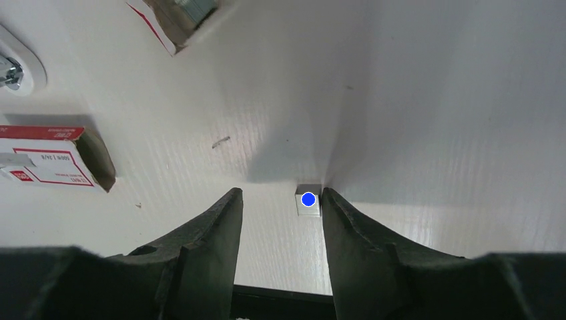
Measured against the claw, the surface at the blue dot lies right.
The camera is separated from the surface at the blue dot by 15.1 cm.
